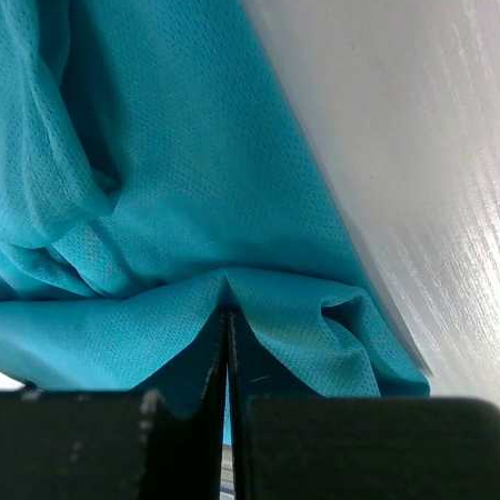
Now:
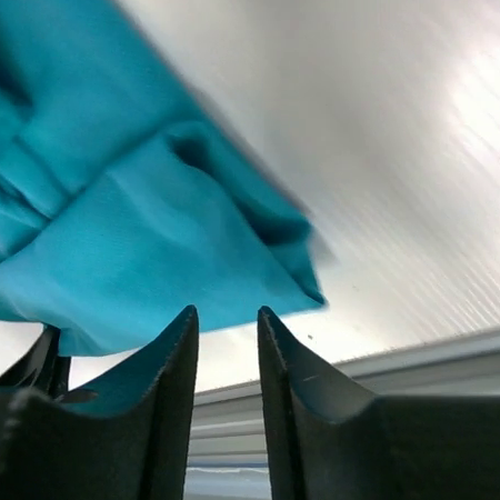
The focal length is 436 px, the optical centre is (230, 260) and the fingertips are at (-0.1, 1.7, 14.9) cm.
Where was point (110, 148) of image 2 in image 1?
[217, 258]
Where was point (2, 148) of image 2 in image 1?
[70, 228]
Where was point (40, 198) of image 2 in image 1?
[100, 278]
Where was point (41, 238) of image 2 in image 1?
[92, 313]
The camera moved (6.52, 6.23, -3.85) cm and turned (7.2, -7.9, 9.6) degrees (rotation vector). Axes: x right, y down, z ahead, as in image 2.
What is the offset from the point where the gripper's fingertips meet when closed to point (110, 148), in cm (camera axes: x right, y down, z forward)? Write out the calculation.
Same point in image 1: (217, 258)
Lens distortion: small
Corrected for the turn = (217, 258) rotated by (-7.2, 7.9, -9.6) degrees = (282, 310)
Parallax in x = 282 - 110 = 172 px
Pixels from centre = 282 - 230 = 52 px
Depth = (focal length * move right - pixels from centre * move ahead) / parallax = (436 * 6.52 - 52 * (-3.85)) / 172 = (2842.72 - (-200.2)) / 172 = 3042.92 / 172 = 17.7 cm
Right of the camera = (x - centre x) * depth / focal length = (110 - 230) * 17.7 / 436 = -4.9 cm
Down from the camera = (y - centre y) * depth / focal length = (148 - 260) * 17.7 / 436 = -4.5 cm
Offset = (right, down, depth) - fingertips = (-4.9, -4.5, 17.7) - (-0.1, 1.7, 14.9) = (-4.8, -6.2, 2.8) cm
Between the fingers? no
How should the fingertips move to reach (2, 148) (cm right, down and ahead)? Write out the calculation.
Same point in image 1: (70, 228)
Lens distortion: small
Corrected for the turn = (70, 228) rotated by (-7.2, 7.9, -9.6) degrees = (136, 304)
Parallax in y = 304 - 148 = 156 px
Pixels from centre = 304 - 260 = 44 px
Depth = (focal length * move down - pixels from centre * move ahead) / parallax = (436 * 6.23 - 44 * (-3.85)) / 156 = (2716.28 - (-169.4)) / 156 = 2885.68 / 156 = 18.5 cm
Right of the camera = (x - centre x) * depth / focal length = (2 - 230) * 18.5 / 436 = -9.7 cm
Down from the camera = (y - centre y) * depth / focal length = (148 - 260) * 18.5 / 436 = -4.8 cm
Offset = (right, down, depth) - fingertips = (-9.7, -4.8, 18.5) - (-0.1, 1.7, 14.9) = (-9.6, -6.5, 3.6) cm
Between the fingers? no
